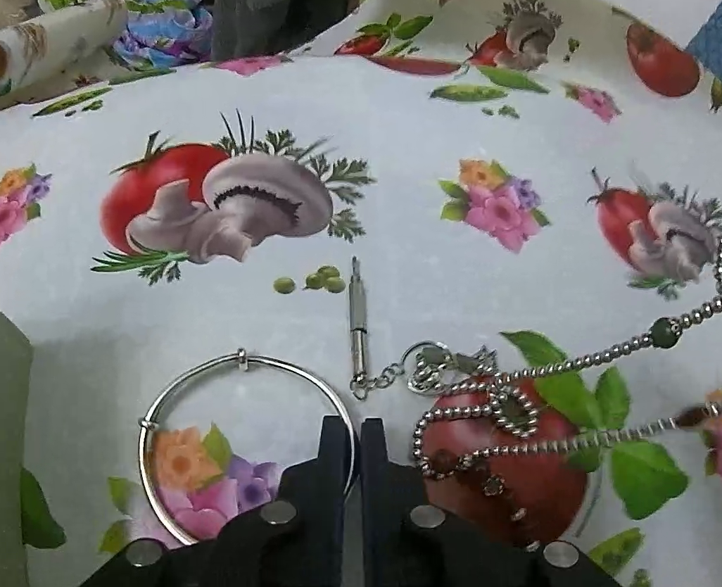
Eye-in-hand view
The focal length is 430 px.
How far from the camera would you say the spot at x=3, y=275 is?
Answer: 140 millimeters.
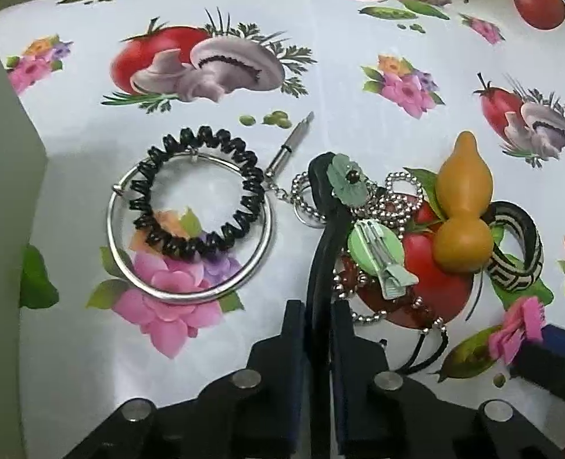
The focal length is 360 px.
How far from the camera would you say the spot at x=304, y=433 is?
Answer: 110 millimeters.
